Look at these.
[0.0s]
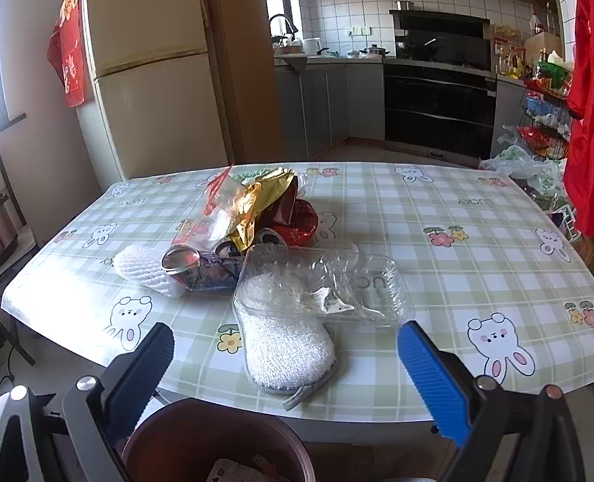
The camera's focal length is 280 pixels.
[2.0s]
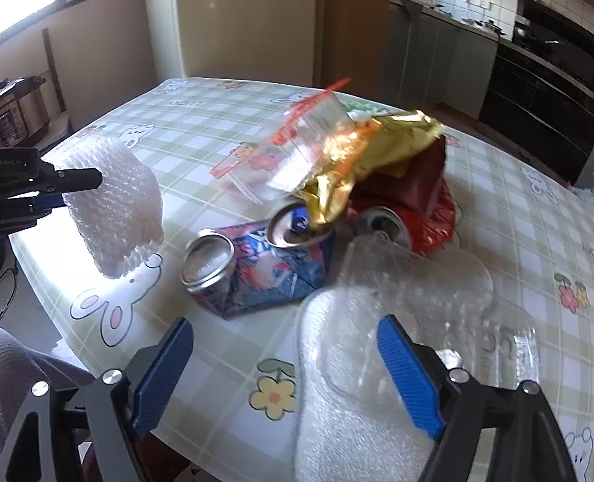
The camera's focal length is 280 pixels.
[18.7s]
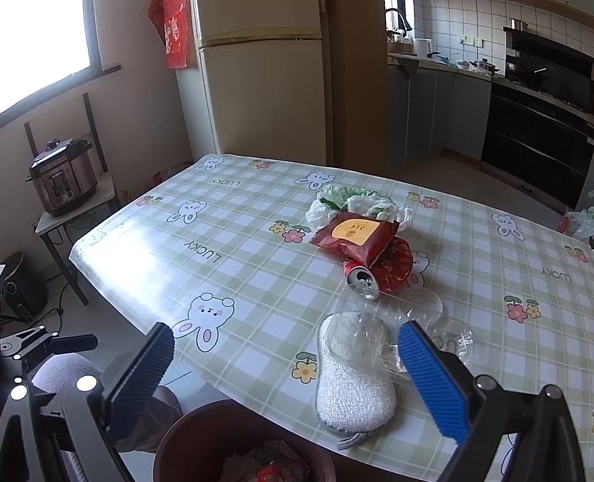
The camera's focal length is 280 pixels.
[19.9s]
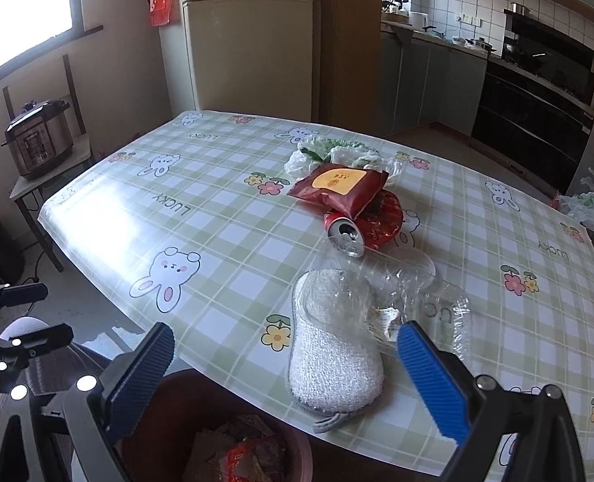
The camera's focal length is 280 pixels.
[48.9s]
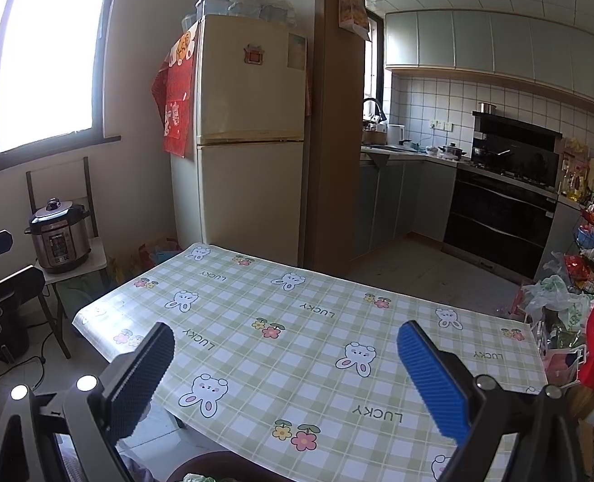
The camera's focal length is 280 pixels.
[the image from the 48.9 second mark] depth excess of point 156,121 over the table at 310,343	65.7 centimetres
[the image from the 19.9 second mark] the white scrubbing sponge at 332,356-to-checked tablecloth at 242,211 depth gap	17.6 centimetres
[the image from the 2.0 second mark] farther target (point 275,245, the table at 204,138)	The table at 204,138
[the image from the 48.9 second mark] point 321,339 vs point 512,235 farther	Point 512,235
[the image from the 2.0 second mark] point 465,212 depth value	27.8 centimetres
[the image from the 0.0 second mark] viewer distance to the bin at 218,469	35.9 centimetres
